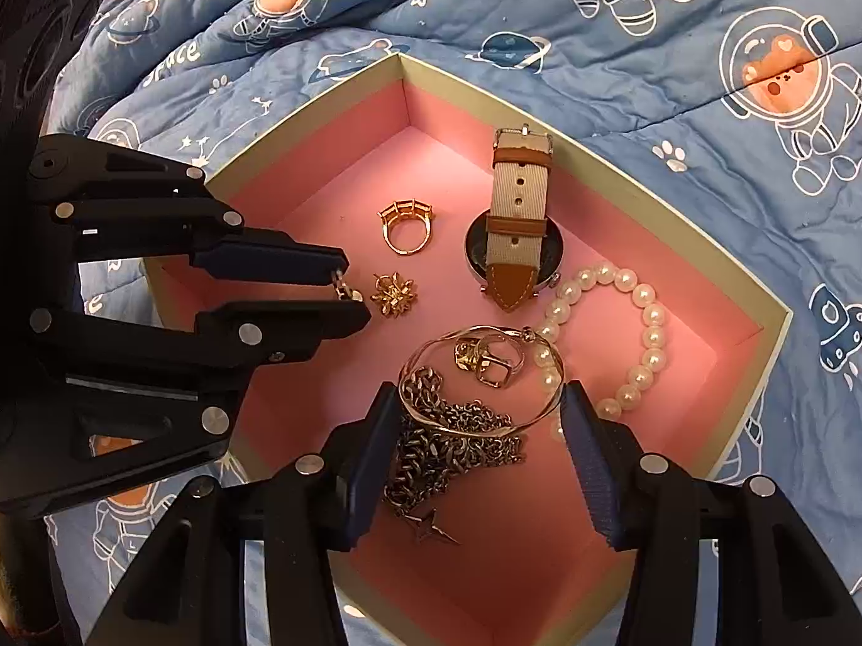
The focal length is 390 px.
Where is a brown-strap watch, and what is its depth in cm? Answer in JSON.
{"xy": [517, 219], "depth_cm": 11.1}
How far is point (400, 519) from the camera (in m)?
0.118
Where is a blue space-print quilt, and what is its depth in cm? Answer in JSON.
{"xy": [768, 52], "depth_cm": 12.8}
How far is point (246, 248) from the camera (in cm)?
11.0
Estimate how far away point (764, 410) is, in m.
0.126
